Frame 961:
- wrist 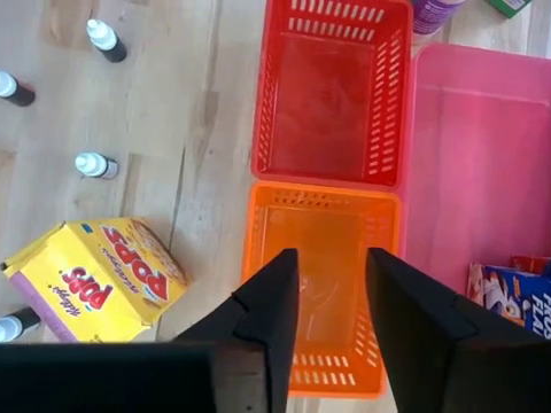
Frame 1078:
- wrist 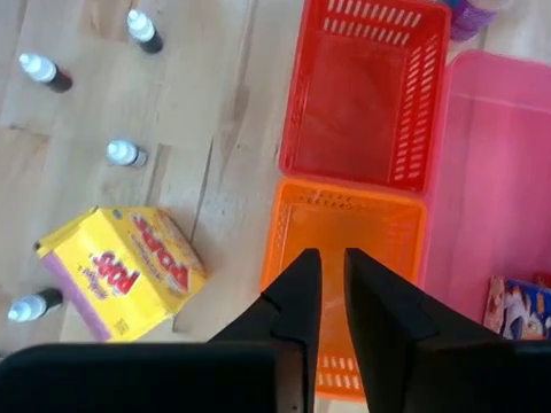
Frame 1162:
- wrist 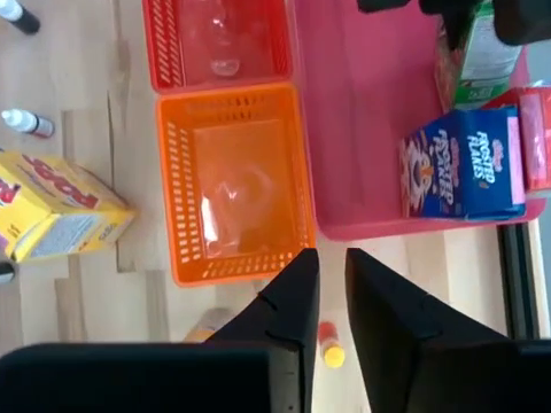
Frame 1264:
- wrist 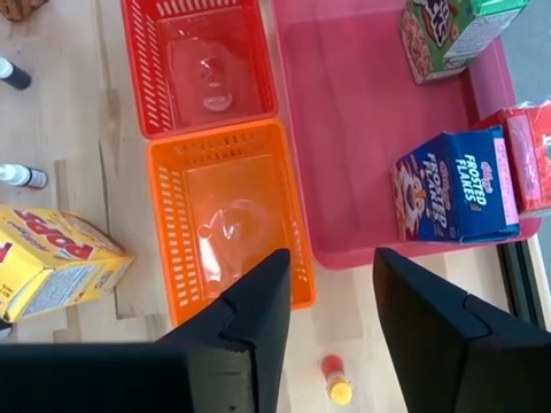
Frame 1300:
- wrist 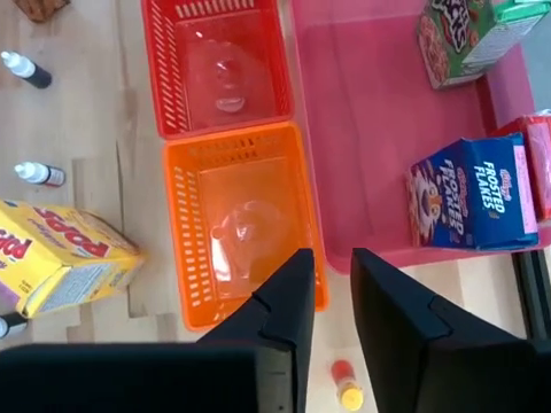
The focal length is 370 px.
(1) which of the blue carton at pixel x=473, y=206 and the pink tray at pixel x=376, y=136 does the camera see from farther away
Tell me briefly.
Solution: The pink tray is deeper.
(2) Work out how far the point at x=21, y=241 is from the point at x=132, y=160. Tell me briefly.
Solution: Just about 14.7 cm.
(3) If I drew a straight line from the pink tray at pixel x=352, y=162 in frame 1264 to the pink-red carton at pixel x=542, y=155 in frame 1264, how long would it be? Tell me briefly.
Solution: Estimated: 16.4 cm.
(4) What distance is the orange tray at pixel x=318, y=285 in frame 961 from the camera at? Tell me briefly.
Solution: About 32.6 cm.
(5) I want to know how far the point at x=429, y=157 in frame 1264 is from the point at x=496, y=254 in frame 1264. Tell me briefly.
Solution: Roughly 15.4 cm.
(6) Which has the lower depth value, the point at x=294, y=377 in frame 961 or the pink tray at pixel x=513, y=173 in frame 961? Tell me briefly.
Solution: Pretty sure it's the point at x=294, y=377 in frame 961.
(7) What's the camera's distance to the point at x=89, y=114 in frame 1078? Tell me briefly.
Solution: I'd estimate 32.9 cm.
